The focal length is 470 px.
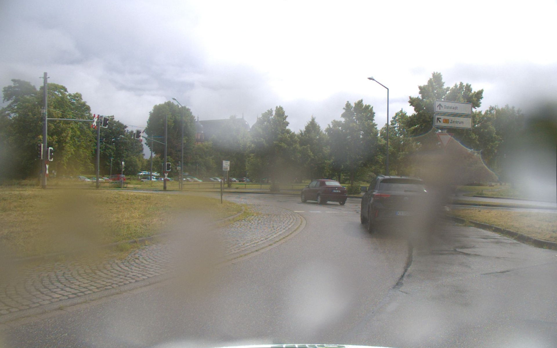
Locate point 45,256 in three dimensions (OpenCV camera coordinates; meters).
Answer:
(-3.59, 1.23, 7.07)

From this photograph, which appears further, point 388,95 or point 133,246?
point 388,95

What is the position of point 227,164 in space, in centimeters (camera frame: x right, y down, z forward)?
(-652, -73, 5542)

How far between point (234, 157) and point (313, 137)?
11748 millimetres

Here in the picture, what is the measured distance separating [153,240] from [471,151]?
33.1m

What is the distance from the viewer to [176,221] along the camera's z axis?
11.9 metres

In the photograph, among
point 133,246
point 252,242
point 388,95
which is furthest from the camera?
point 388,95

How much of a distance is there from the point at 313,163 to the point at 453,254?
48.0 metres

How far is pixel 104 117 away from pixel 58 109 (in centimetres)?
1974

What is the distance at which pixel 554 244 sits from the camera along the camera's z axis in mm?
10956

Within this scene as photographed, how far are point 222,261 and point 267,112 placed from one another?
4703 centimetres

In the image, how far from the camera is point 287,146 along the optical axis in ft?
173

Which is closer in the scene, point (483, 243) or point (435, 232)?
point (483, 243)

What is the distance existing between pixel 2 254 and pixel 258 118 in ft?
155

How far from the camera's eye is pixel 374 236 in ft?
39.2

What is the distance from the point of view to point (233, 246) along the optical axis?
9.17 metres

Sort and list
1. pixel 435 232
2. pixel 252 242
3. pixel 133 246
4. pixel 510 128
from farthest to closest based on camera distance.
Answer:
1. pixel 510 128
2. pixel 435 232
3. pixel 252 242
4. pixel 133 246

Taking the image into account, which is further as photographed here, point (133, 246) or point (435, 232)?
point (435, 232)

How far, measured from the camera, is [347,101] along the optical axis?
4691 cm

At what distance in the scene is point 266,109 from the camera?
5416cm

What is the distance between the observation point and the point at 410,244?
39.0 feet

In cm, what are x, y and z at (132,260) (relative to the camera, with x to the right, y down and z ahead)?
(-236, 134, 734)

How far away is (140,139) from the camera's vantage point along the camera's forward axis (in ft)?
167
